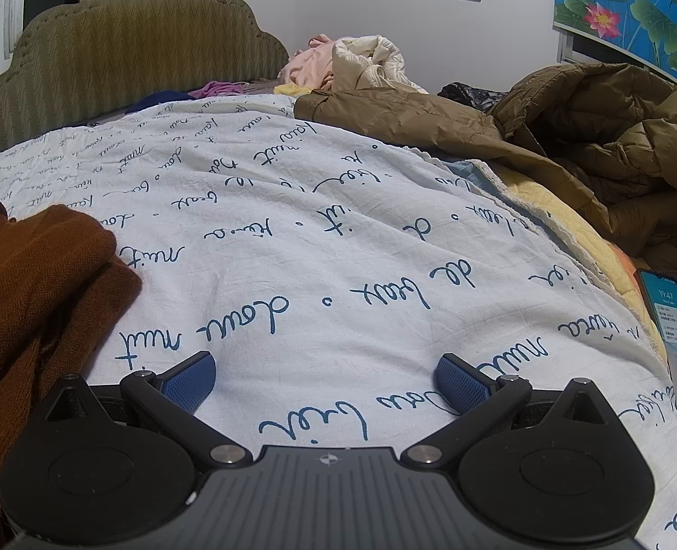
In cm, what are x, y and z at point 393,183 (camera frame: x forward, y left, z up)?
(23.4, -4.0, 6.6)

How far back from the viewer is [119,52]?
964mm

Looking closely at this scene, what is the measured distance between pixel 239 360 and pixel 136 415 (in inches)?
2.35

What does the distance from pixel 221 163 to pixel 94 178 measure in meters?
0.180

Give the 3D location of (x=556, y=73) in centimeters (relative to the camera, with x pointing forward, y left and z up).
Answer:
(25.4, -23.6, 21.5)

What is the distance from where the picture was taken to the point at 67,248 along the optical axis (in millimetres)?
123

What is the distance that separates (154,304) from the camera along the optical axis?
150 millimetres

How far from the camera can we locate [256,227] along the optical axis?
20.1 cm

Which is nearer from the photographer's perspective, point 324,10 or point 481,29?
point 481,29

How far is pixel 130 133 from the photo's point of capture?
0.439 metres

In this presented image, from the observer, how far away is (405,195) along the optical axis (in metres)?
0.224

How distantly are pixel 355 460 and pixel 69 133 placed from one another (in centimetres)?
73.1

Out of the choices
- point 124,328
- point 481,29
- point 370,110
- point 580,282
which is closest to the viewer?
point 124,328

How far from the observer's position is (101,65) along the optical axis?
922 mm

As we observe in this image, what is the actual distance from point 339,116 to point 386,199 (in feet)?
0.659

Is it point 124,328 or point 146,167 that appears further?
point 146,167

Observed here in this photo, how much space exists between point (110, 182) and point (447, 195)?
1.060 ft

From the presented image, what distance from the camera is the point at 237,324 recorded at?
0.144m

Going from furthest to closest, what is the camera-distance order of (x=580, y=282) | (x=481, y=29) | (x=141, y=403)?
(x=481, y=29) → (x=580, y=282) → (x=141, y=403)

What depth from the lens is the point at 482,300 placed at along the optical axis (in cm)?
16.7

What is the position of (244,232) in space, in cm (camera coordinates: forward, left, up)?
(19.8, 5.8, 2.6)

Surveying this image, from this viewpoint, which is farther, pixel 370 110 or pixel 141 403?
pixel 370 110

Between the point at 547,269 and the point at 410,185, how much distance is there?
11.2 cm
